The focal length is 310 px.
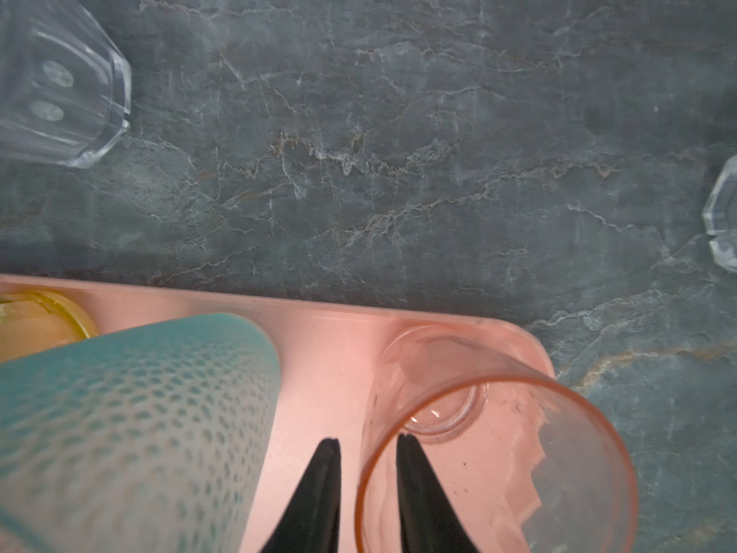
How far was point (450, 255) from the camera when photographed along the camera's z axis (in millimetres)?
154

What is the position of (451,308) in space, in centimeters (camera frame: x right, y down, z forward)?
(4.2, 1.5, 15.7)

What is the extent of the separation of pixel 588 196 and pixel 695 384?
11.3 centimetres

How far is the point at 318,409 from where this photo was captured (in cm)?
15.7

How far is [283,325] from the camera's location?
0.497 ft

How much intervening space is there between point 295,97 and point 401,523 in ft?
0.510

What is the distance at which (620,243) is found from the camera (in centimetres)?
15.6

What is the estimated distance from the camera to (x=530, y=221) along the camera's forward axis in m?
0.153

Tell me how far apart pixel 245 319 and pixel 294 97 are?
10.0cm

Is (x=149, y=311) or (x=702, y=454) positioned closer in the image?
(x=149, y=311)

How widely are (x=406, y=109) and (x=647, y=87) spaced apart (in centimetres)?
11.6

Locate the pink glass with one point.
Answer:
(557, 478)

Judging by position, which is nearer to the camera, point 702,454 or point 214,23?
point 214,23

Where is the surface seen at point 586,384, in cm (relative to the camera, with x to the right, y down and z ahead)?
(11.5, 5.3, 16.4)

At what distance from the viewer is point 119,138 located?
0.465 feet

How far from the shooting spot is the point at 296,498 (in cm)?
6.9

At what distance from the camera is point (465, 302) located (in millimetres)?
157
